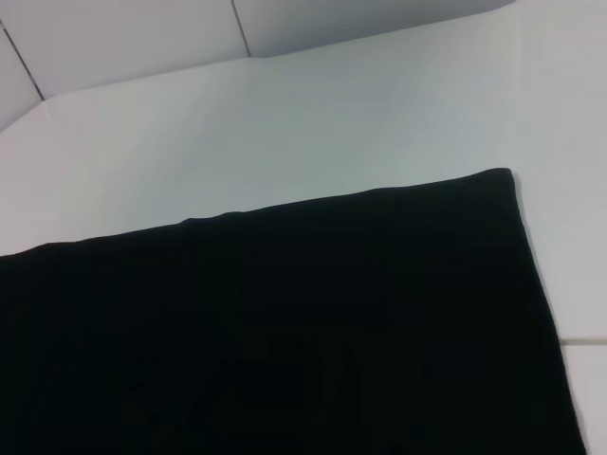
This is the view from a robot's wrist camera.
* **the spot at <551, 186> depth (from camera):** 412 millimetres
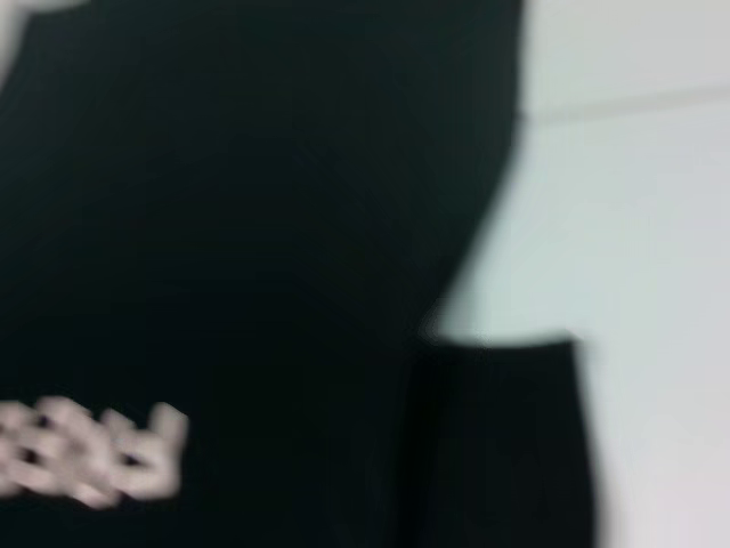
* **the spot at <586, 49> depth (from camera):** 420 millimetres
